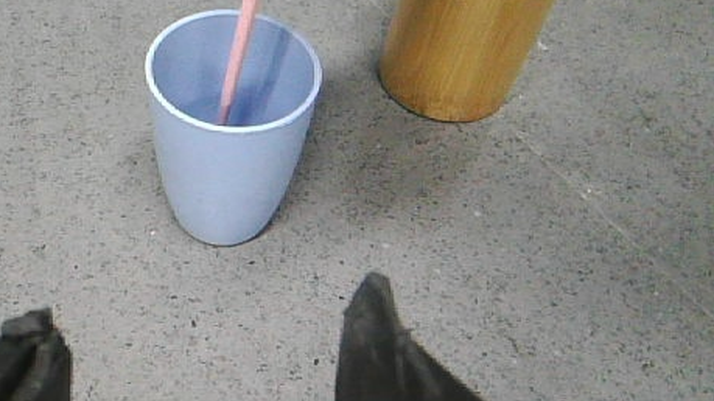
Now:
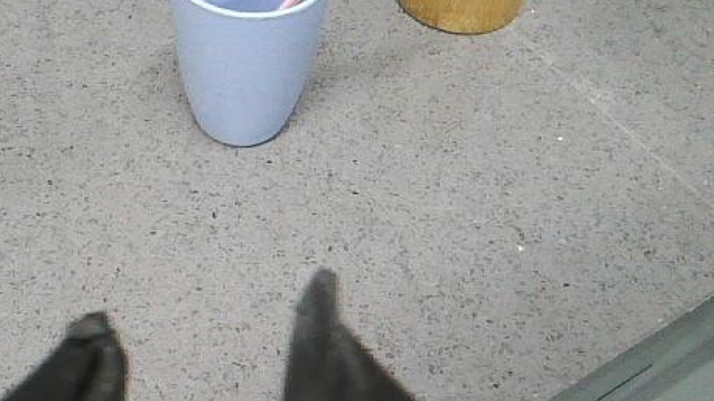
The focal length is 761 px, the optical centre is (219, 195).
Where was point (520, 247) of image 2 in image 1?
[514, 360]
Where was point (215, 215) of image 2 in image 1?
[195, 323]
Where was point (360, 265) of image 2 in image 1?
hidden
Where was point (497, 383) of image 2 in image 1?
out of view
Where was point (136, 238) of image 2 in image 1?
[110, 351]
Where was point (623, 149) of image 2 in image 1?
[616, 250]
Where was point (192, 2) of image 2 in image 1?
[172, 114]
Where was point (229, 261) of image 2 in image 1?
[209, 377]
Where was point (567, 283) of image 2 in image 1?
out of view
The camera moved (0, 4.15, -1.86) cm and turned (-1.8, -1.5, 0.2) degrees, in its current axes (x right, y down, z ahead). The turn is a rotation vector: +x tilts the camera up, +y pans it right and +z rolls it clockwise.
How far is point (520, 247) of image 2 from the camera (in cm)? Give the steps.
In image 1: (514, 360)
Lens distortion: small
With the camera's turn undone = (514, 360) rotated by (1.8, 1.5, -0.2) degrees = (536, 336)
Shift in y = 336 − 247 = 89 px
Pixels from centre = 336 − 195 = 141 px
Depth = (focal length × move down − pixels from centre × move ahead) / shift = (761 × 4.15 − 141 × (-1.86)) / 89 = (3158.15 − (-262.26)) / 89 = 3420.41 / 89 = 38.4 cm
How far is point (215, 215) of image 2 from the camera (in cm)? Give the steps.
In image 1: (195, 323)
Lens distortion: small
With the camera's turn undone = (195, 323) rotated by (1.8, 1.5, -0.2) degrees = (215, 299)
Shift in y = 299 − 215 = 84 px
Pixels from centre = 299 − 195 = 104 px
Depth = (focal length × move down − pixels from centre × move ahead) / shift = (761 × 4.15 − 104 × (-1.86)) / 84 = (3158.15 − (-193.44)) / 84 = 3351.59 / 84 = 39.9 cm
